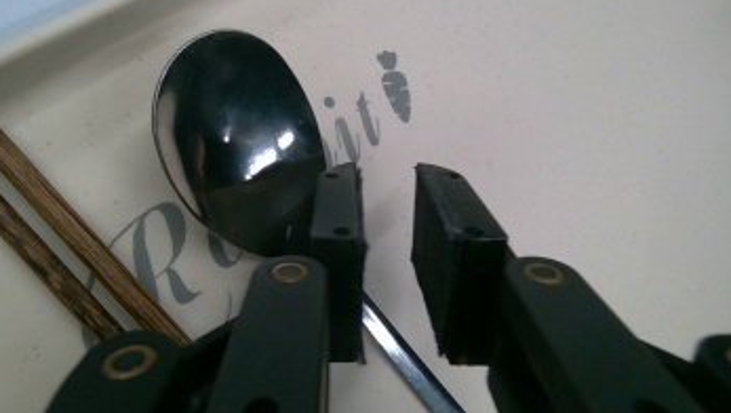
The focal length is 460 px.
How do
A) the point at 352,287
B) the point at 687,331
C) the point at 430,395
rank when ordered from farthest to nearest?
the point at 687,331 > the point at 430,395 > the point at 352,287

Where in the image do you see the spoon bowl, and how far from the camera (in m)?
(230, 142), 0.086 m

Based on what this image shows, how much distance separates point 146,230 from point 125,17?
0.043 metres

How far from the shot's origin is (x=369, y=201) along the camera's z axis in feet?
0.386

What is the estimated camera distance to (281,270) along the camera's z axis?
71 millimetres

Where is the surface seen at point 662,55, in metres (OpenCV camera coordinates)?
(0.123, -0.063, 0.194)

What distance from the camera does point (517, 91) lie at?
0.489 feet

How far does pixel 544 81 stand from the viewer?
15.6 centimetres

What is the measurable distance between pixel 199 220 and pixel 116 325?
0.025 metres

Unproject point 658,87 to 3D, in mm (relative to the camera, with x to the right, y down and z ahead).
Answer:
(118, -48, 189)

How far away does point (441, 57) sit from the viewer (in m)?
0.135

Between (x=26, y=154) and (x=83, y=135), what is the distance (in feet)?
0.034

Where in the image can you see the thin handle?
[416, 378]

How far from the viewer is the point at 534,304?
0.065 metres

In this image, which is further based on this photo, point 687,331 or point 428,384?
point 687,331

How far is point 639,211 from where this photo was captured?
0.174 metres

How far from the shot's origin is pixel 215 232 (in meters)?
0.092

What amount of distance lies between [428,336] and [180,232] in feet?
0.224

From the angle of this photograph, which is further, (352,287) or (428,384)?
(428,384)
